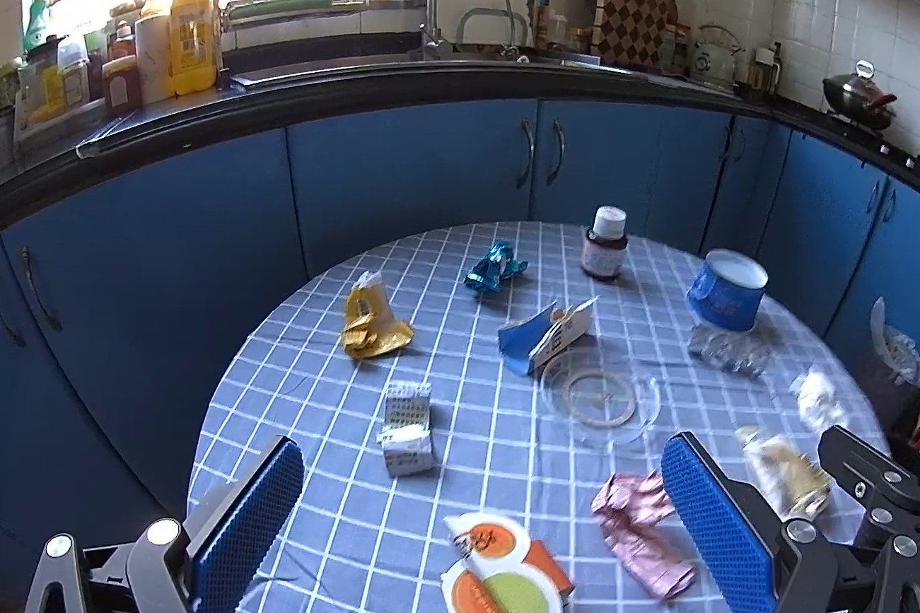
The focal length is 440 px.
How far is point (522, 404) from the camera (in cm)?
30.7
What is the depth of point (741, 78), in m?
1.34
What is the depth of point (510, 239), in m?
0.51
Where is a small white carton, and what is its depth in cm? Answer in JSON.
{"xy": [406, 430], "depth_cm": 26.5}
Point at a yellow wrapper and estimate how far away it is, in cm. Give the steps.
Position in the image: (370, 321)
Edge pixels: (340, 337), (391, 306)
Span in the image = sqrt((391 - 340)**2 + (337 - 306)**2) = 60 px
Actual span ~ 5.0 cm
Depth = focal length * actual span / span in the image = 440 * 5.0 / 60 = 36.7 cm
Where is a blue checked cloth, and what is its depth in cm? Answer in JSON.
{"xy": [314, 505], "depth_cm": 23.1}
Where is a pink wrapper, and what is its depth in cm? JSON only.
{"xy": [639, 533], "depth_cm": 21.8}
